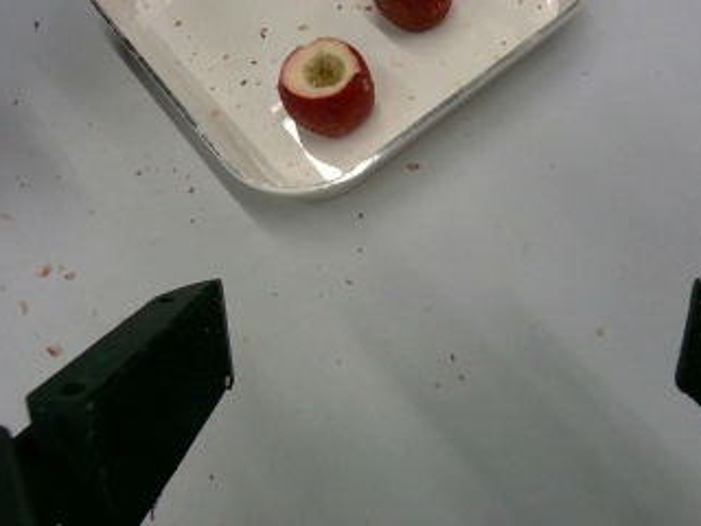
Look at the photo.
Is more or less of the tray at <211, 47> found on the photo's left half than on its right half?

more

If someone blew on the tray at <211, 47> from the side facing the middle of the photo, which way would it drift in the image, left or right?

left

